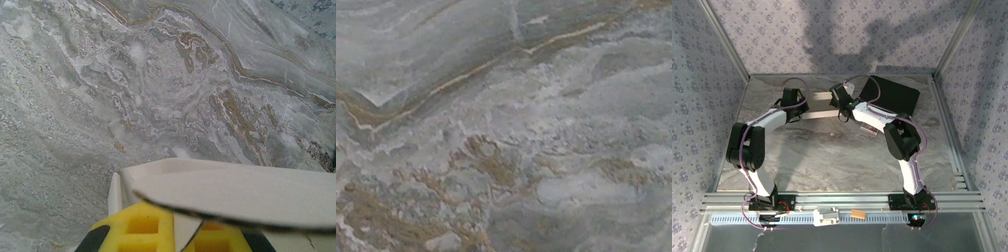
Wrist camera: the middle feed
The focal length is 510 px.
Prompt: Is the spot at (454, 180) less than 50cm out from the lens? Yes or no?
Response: Yes

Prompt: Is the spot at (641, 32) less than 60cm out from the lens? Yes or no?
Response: Yes

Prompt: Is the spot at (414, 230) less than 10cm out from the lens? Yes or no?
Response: No

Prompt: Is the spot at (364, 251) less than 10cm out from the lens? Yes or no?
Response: No

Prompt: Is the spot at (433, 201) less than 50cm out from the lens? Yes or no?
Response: Yes

